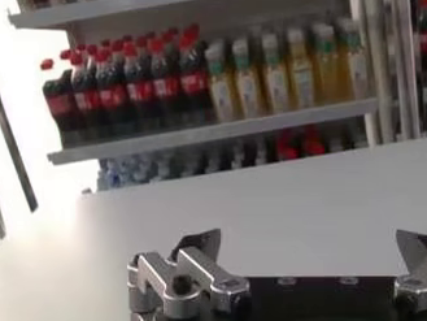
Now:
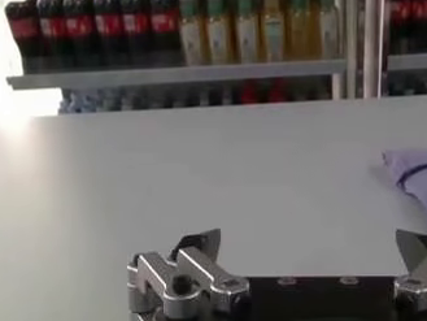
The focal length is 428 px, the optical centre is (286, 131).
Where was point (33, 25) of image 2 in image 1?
[68, 100]
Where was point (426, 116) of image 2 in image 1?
out of view
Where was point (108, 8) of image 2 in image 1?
[139, 75]
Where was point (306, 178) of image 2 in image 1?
[369, 234]
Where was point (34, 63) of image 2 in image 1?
[71, 137]
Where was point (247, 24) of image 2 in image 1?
[275, 74]
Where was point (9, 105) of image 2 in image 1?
[51, 183]
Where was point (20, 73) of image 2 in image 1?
[59, 148]
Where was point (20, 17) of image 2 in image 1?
[56, 94]
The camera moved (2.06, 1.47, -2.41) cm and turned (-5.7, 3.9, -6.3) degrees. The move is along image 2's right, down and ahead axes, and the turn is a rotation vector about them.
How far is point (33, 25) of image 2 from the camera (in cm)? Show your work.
In image 1: (68, 100)
Lens distortion: small
Without the rotation = (68, 100) rotated by (5.7, -3.9, 6.3) degrees = (34, 28)
Disparity in y = 28 − 25 = 3 px, too small to triangulate
Estimated depth ≈ 107.3 cm
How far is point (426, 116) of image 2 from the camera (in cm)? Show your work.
In image 1: out of view, so can't triangulate
Estimated depth ≈ 57.5 cm
